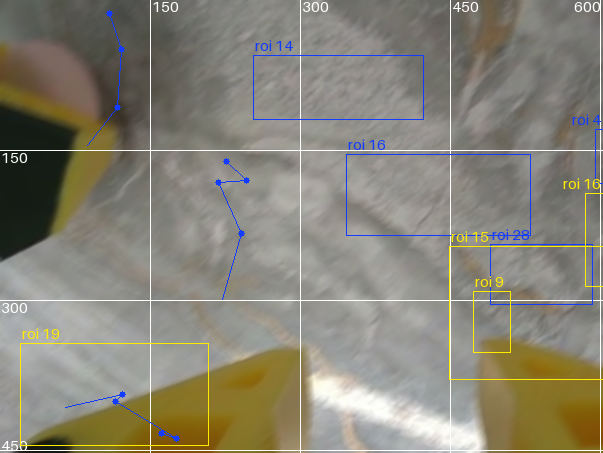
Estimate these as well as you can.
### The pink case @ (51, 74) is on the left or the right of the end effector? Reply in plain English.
Pretty sure it's left.

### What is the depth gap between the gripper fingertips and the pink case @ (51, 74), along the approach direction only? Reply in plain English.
The pink case @ (51, 74) is 12.3 centimetres ahead.

